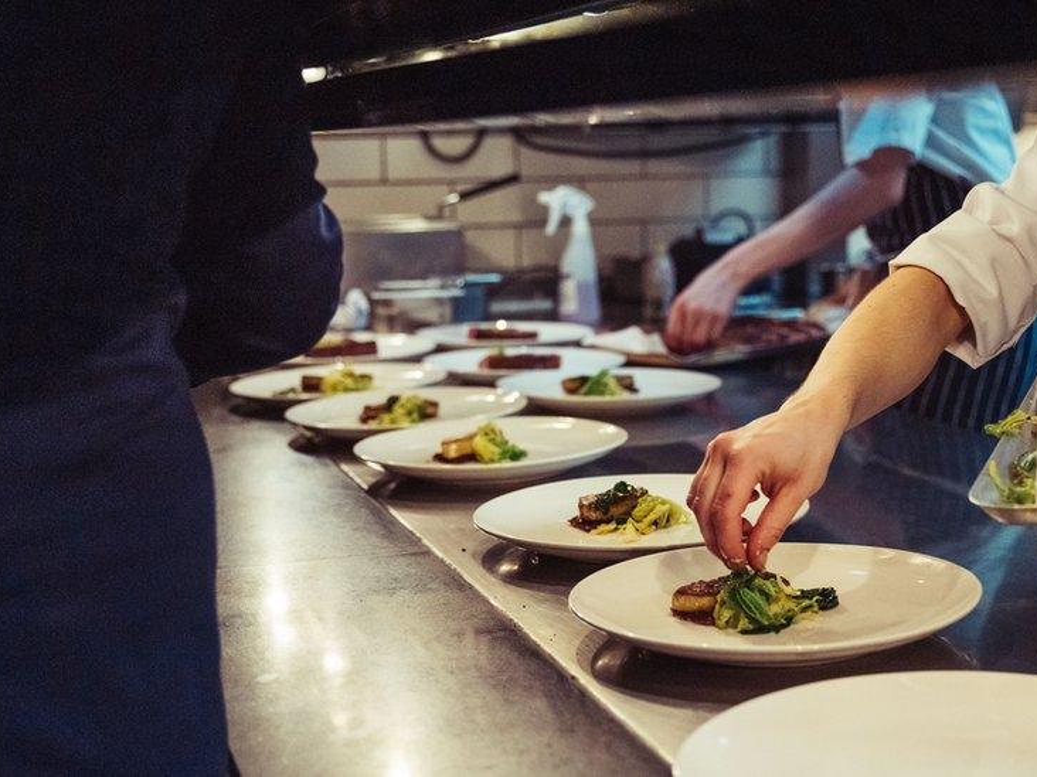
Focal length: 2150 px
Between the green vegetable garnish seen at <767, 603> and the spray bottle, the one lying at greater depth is the spray bottle.
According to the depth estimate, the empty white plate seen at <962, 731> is 4.0 ft from the camera.
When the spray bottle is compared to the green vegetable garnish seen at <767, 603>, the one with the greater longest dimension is the spray bottle.
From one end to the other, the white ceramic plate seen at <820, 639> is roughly 0.9 ft.
